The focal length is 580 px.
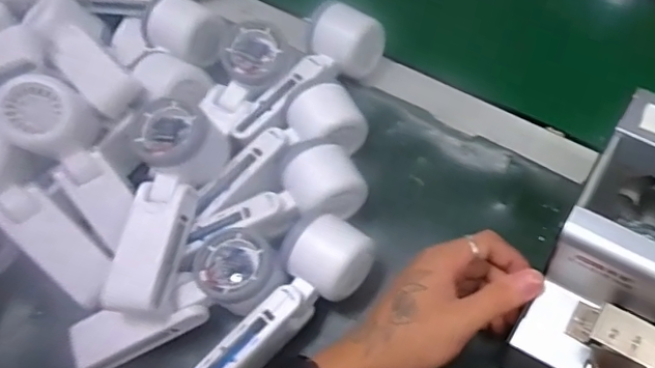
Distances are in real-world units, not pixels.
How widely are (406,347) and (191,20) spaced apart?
0.37 meters

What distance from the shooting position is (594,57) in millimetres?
1167

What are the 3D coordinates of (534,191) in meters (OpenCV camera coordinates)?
(0.180, 0.005, 0.484)

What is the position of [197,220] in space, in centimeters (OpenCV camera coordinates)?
(-9.6, 3.1, 49.4)

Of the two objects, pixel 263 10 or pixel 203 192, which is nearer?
pixel 203 192

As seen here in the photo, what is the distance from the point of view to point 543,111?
50.42 inches

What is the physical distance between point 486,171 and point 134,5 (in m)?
0.37

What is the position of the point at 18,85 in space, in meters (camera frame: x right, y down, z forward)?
(-0.212, -0.067, 0.491)

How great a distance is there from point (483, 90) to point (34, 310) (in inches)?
40.28

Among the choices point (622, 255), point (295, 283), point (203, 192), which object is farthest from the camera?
point (203, 192)

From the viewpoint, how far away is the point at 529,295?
1.188 feet

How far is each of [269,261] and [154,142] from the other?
128 mm

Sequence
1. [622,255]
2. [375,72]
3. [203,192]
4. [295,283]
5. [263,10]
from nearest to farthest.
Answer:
[622,255] < [295,283] < [203,192] < [375,72] < [263,10]

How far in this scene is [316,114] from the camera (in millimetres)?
513

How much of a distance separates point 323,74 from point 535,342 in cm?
30.8

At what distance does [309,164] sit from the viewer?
1.562 feet

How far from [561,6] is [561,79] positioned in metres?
0.15

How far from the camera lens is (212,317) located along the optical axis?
1.623 feet

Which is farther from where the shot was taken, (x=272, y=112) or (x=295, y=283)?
(x=272, y=112)

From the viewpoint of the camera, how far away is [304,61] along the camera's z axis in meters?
0.55

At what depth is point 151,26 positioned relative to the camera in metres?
0.59

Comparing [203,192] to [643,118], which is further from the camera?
[203,192]

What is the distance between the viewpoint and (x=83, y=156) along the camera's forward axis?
50.6cm
